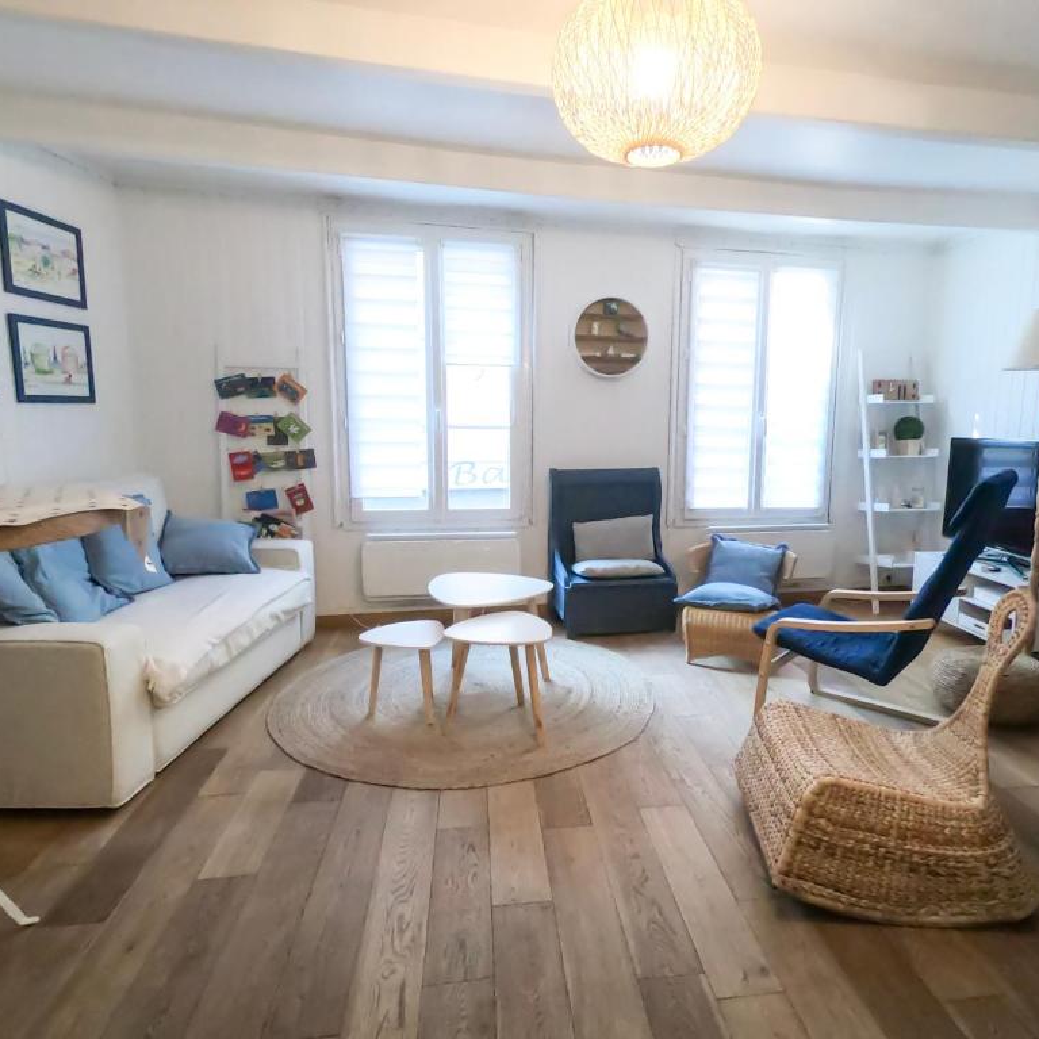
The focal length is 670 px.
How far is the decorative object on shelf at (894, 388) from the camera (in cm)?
446.5
